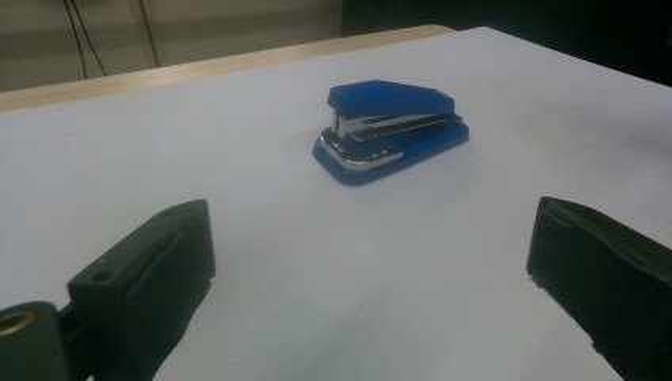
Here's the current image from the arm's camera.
<question>how far apart the spot at (465, 259) and the spot at (395, 353)
Measure in inches. A rough figure will do.</question>
<answer>3 inches</answer>
<question>what depth is the spot at (558, 289) at
Measure in inches. A rough figure will do.</question>
<answer>3 inches</answer>
<question>Can you tell how far the spot at (416, 224) is from the camera (inches)? A rough figure will do.</question>
<answer>9 inches</answer>
<question>Which of the spot at (62, 261) and the spot at (395, 353) is the camera farther from?</question>
<answer>the spot at (62, 261)</answer>
<question>Between the spot at (62, 261) and the spot at (279, 88), how far is it (inches)? A rough figure will do.</question>
<answer>9 inches</answer>
<question>Which is closer to the camera if you compare the spot at (126, 99) and the spot at (465, 259)?</question>
<answer>the spot at (465, 259)</answer>
